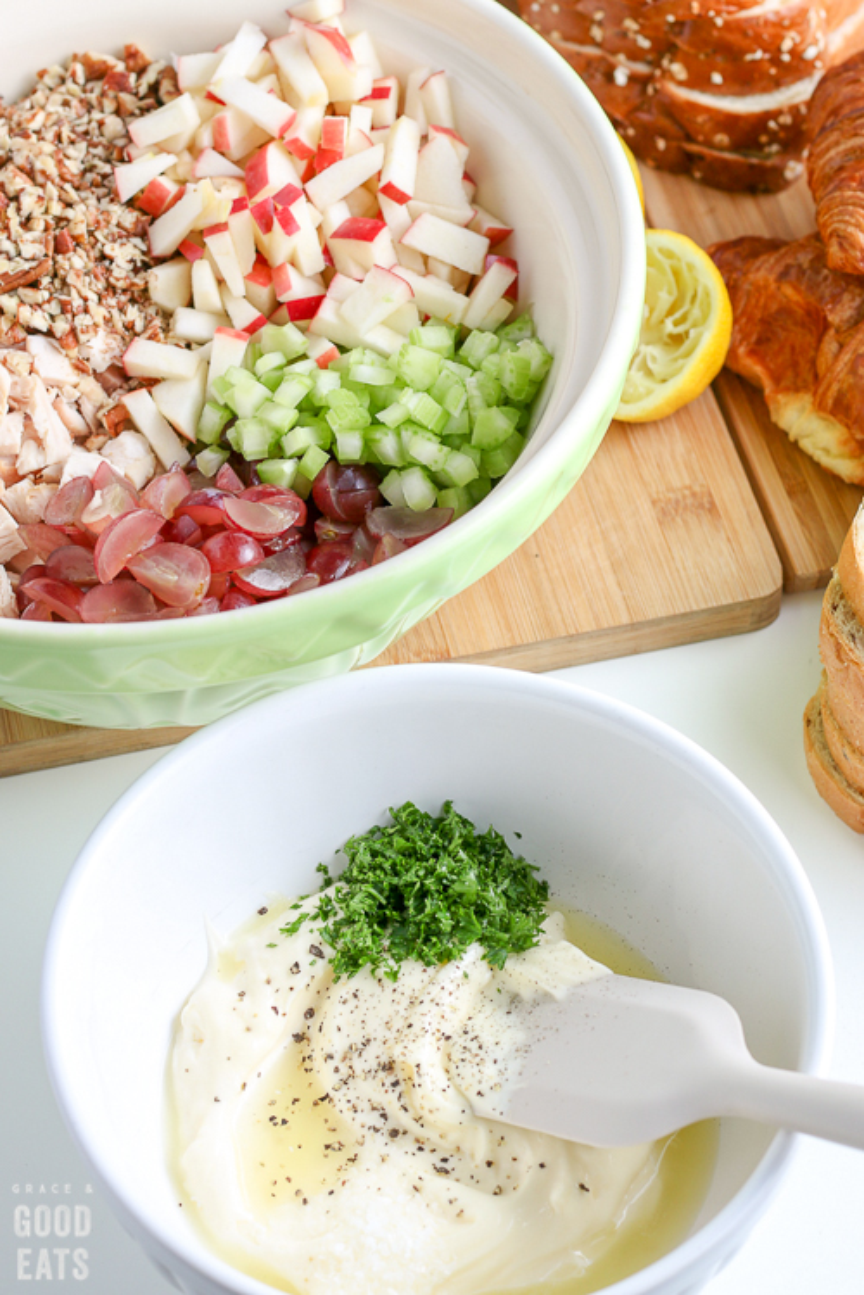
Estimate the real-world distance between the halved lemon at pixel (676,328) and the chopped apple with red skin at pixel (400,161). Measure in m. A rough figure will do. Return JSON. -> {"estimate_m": 0.10}
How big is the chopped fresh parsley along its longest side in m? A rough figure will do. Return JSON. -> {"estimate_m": 0.07}
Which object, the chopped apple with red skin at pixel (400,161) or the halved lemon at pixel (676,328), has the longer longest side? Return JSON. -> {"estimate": "halved lemon"}
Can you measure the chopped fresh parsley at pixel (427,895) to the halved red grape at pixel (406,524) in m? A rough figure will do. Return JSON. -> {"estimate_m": 0.10}
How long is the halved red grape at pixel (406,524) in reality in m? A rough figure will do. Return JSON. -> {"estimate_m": 0.02}
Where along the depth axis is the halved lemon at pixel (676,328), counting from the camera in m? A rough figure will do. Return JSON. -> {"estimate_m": 0.54}
